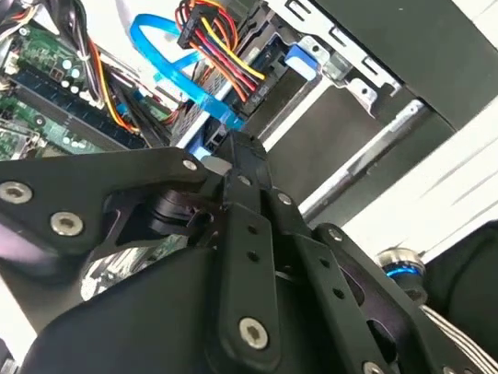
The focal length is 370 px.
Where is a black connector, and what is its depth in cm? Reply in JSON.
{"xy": [202, 10], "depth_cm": 18.1}
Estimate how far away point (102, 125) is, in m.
0.338
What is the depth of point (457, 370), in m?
0.085
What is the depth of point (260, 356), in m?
0.062
